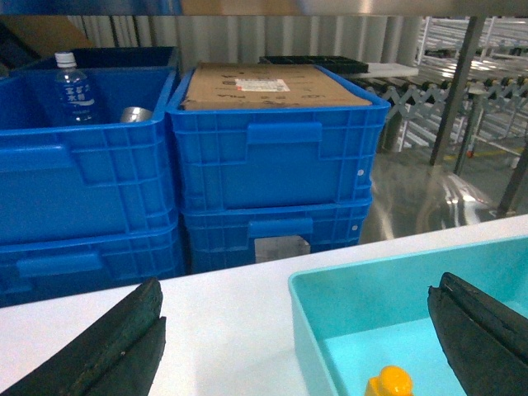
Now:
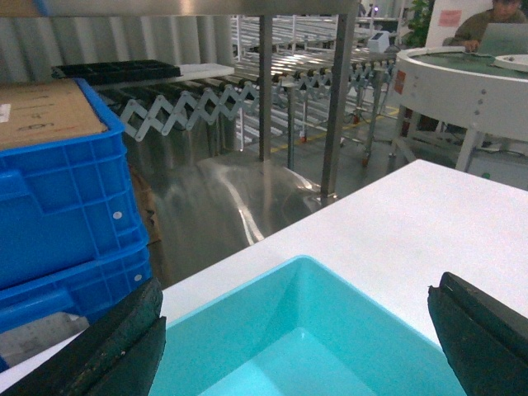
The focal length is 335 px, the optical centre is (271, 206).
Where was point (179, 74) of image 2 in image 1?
[366, 71]
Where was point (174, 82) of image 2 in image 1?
[359, 78]
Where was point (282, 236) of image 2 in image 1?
[483, 226]
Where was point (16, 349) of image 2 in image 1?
[264, 254]
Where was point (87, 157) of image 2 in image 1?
[361, 121]
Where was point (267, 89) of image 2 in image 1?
[458, 93]
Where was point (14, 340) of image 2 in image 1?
[266, 247]
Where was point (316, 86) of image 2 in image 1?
[508, 96]
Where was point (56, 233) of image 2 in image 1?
[319, 175]
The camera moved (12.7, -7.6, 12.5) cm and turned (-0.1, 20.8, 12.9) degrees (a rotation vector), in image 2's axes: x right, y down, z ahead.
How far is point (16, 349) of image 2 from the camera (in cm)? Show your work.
Same point in image 1: (264, 254)
Lens distortion: small
Corrected for the turn = (264, 254) rotated by (0.1, -20.8, -12.9) degrees = (149, 272)
Parallax in x = 149 − 16 = 133 px
Pixels from centre = 149 − 271 = -122 px
Depth = (focal length × move right − pixels from centre × move ahead) ÷ parallax = (335 × 12.7 − (-122) × 12.5) ÷ 133 = (4254.5 − (-1525)) ÷ 133 = 5779.5 ÷ 133 = 43.5 cm
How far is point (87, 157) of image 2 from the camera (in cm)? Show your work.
Same point in image 1: (361, 121)
Lens distortion: small
Corrected for the turn = (361, 121) rotated by (0.1, -20.8, -12.9) degrees = (217, 118)
Parallax in x = 217 − 87 = 130 px
Pixels from centre = 217 − 271 = -54 px
Depth = (focal length × move right − pixels from centre × move ahead) ÷ parallax = (335 × 12.7 − (-54) × 12.5) ÷ 130 = (4254.5 − (-675)) ÷ 130 = 4929.5 ÷ 130 = 37.9 cm
